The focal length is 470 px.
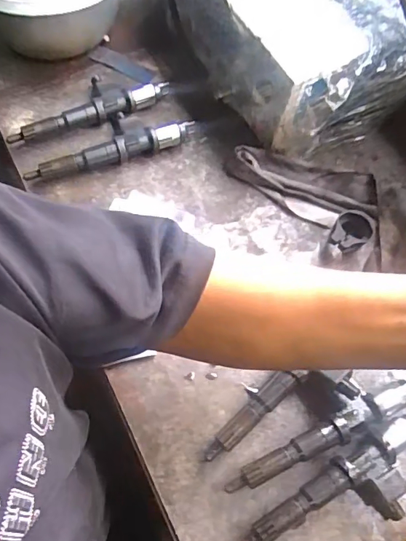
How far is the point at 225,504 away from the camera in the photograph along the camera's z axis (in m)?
0.425

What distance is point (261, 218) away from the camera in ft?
1.853

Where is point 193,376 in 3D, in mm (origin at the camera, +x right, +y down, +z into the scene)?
(-14, 111, 472)

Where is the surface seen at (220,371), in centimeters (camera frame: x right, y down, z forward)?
(1.2, 10.7, 47.7)

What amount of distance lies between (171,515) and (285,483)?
111 millimetres

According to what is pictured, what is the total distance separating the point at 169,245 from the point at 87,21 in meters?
0.387

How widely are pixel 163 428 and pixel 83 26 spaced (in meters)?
0.484

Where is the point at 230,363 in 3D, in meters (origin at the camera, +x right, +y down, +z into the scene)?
(0.017, 0.073, 0.352)

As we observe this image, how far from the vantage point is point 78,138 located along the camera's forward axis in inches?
23.53

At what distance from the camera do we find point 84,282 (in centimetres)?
27.2

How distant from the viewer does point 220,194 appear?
573mm

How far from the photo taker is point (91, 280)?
10.84 inches

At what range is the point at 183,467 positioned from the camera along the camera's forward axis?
1.421ft

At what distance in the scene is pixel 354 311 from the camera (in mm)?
310

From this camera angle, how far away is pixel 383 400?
46.1 cm

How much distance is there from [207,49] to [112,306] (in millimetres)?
455

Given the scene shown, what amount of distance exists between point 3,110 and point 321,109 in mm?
396
